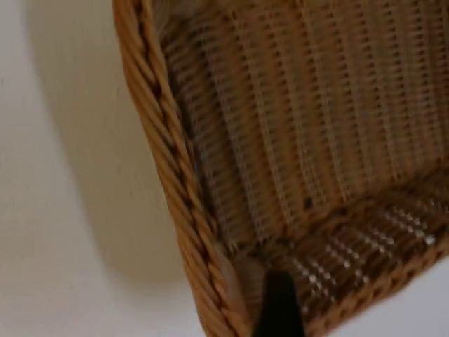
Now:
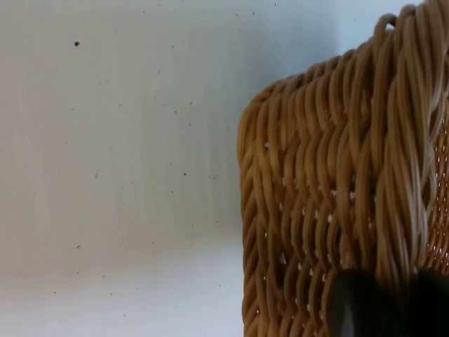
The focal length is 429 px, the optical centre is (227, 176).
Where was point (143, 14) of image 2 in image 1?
out of view
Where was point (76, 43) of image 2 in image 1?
out of view
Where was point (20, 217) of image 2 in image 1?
[53, 146]
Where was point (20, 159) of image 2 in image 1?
[37, 87]
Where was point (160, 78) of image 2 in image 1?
out of view
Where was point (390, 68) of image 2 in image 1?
moved
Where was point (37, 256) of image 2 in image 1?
[81, 182]
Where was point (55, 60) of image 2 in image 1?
out of view
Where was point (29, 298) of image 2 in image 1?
[83, 223]
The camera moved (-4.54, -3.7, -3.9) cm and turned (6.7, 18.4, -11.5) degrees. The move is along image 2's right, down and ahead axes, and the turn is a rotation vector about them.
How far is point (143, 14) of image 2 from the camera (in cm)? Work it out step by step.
In image 1: out of view, so can't triangulate
Estimated depth ~ 26.3 cm
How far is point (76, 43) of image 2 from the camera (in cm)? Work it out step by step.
In image 1: out of view, so can't triangulate
Estimated depth ~ 24.0 cm
